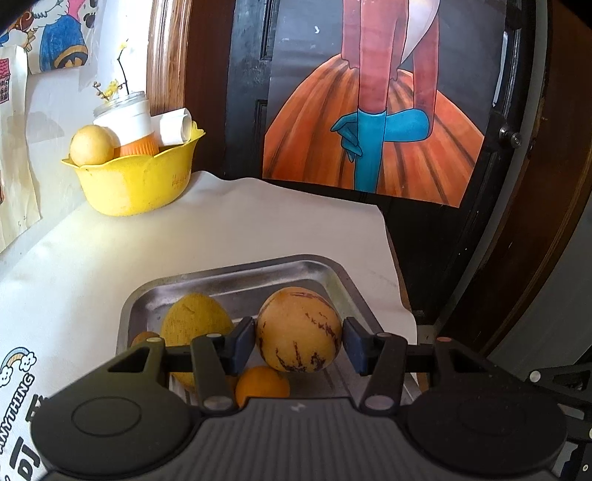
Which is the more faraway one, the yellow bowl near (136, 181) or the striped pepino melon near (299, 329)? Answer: the yellow bowl
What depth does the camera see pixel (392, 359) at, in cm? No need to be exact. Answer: ~8 cm
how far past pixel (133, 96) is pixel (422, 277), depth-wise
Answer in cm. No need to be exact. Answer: ~65 cm
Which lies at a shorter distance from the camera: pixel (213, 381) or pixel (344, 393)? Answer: pixel (213, 381)
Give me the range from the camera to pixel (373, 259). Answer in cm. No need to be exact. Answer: ~32 cm
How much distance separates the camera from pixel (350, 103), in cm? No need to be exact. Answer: ~57 cm
